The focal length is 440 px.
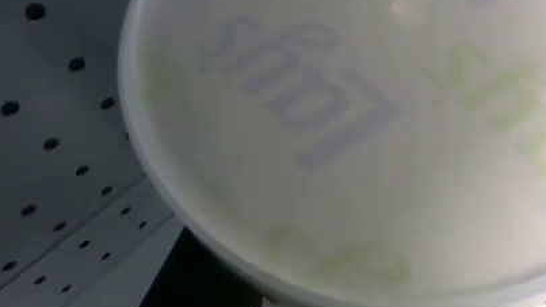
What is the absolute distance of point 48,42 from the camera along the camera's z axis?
0.148 metres

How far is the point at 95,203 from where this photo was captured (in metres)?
0.222

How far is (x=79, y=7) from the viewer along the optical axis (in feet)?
0.483

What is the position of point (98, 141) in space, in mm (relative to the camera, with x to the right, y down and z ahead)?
(-72, -5, 194)

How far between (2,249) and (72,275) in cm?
5.5

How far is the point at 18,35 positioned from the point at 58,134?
1.82 inches

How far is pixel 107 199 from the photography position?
0.744ft

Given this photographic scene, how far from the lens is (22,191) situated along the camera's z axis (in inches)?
7.28

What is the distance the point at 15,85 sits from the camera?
0.498 ft

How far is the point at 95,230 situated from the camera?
0.777 feet

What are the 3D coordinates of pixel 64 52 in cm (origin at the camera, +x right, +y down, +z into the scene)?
(-6.8, -3.4, 15.4)

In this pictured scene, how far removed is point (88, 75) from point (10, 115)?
28 mm

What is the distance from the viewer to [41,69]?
0.504 ft

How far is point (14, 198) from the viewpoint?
0.185 meters

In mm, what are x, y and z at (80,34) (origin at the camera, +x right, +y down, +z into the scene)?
(-63, -40, 154)
